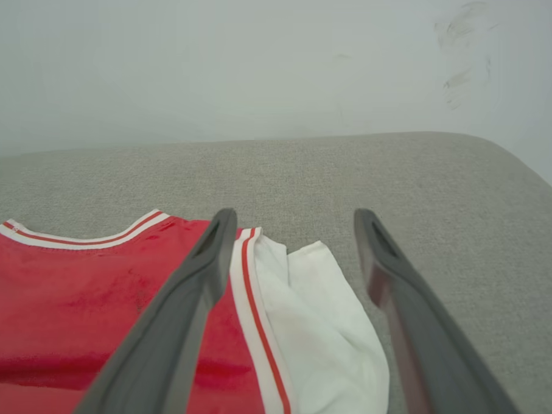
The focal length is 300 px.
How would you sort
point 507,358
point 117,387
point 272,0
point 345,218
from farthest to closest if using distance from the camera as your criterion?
point 272,0 > point 345,218 > point 507,358 > point 117,387

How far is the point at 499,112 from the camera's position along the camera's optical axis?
1.742ft

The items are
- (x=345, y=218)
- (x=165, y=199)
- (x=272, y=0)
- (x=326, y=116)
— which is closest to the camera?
(x=345, y=218)

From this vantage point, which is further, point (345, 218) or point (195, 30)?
point (195, 30)

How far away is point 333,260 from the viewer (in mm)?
224

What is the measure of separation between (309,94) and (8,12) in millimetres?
489

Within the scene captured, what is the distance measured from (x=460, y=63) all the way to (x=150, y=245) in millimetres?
554

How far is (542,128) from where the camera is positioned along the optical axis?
0.55 meters

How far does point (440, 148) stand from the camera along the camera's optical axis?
36.5 centimetres

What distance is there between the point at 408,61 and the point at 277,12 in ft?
0.76

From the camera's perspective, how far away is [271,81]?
0.51 metres

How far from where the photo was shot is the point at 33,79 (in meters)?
0.51

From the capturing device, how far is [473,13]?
0.43 m

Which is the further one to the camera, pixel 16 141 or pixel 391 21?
pixel 16 141

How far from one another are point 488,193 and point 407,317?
0.29m

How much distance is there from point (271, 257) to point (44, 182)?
0.30 metres

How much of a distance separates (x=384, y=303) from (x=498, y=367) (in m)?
0.15

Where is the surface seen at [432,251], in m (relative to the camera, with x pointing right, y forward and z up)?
(0.126, 0.232, -0.035)

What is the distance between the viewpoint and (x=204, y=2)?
438 millimetres

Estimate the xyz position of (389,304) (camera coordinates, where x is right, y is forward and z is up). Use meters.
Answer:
(0.030, 0.078, -0.026)

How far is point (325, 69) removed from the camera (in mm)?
494

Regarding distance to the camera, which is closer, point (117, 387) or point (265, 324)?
point (117, 387)

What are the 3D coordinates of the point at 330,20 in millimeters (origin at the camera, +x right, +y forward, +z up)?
(84, 448, 292)
